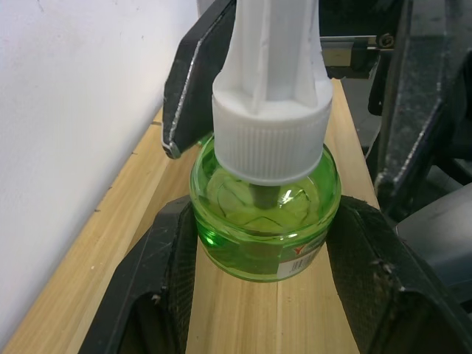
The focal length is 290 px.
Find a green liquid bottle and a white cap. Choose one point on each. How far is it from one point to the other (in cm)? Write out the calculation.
Green liquid bottle: pixel (261, 232), depth ≈ 7.1 cm
White cap: pixel (273, 88), depth ≈ 5.4 cm
Gap in the image plane ≈ 3.0 cm
Depth gap = 7.1 − 5.4 = 1.7 cm
Straight-line distance = √(gap in the image plane² + depth gap²) = √(3.0² + 1.7²) = 3.4 cm
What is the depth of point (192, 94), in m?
0.073
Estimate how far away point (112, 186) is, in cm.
33.1
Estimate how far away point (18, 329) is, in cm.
21.7
